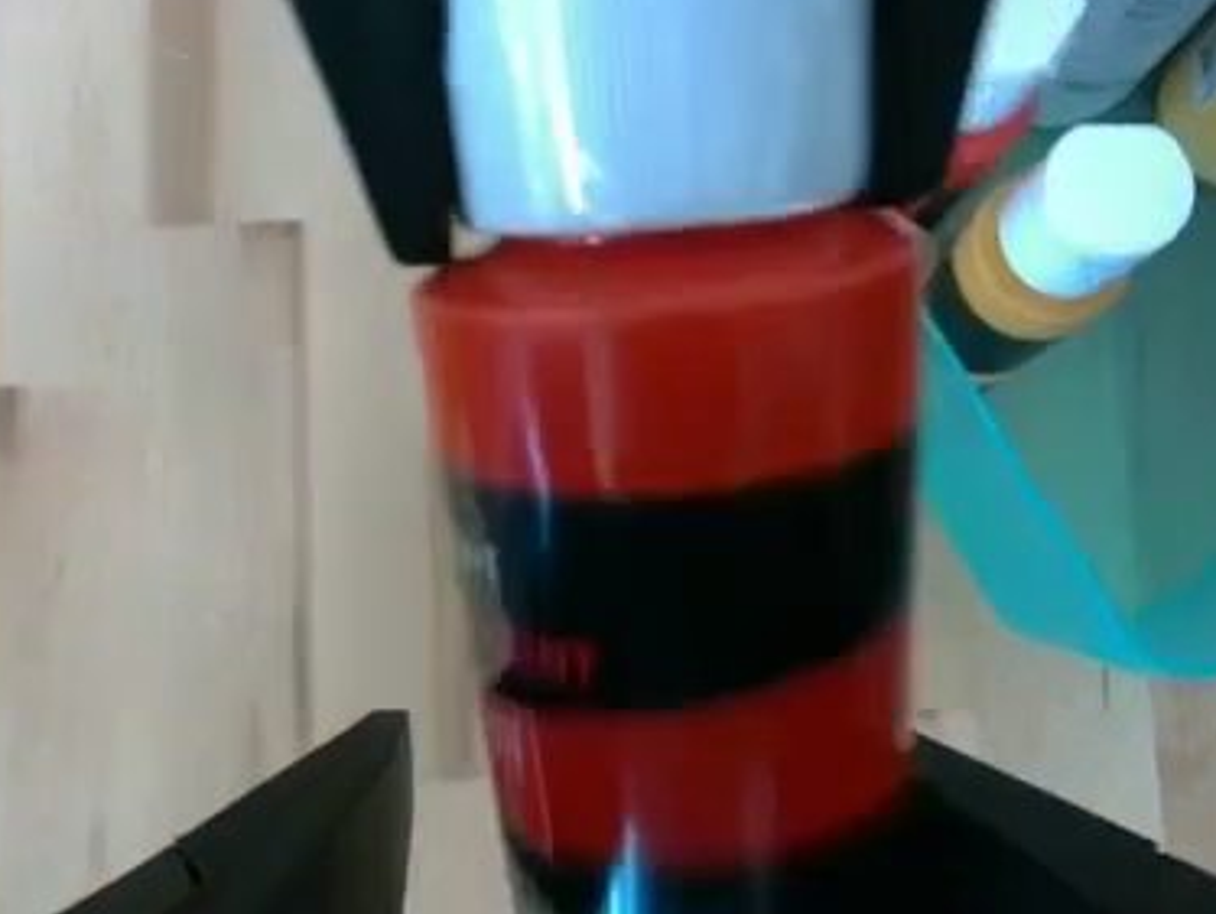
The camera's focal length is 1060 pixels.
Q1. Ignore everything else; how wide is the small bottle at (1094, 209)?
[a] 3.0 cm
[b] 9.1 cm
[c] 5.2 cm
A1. a

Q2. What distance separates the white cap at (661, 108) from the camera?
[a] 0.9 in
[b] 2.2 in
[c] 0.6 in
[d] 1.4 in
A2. b

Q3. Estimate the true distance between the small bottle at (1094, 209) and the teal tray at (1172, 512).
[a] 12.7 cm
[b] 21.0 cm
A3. a

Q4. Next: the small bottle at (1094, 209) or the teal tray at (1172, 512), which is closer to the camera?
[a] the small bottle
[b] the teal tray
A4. a

